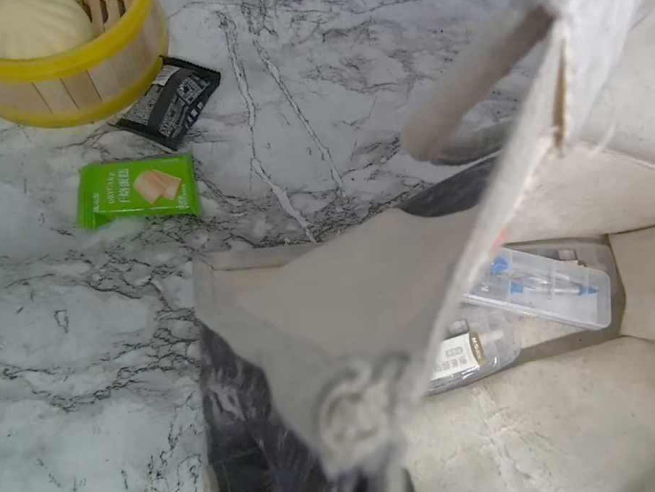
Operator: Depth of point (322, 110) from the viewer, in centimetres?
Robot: 41.7
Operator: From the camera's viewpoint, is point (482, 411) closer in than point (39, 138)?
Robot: yep
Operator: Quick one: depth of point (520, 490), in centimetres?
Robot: 28.5
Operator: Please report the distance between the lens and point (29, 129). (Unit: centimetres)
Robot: 38.7
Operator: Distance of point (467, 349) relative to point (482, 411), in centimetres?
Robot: 3.7
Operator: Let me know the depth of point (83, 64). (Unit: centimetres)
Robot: 34.9
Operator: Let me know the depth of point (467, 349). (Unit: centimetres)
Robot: 31.8
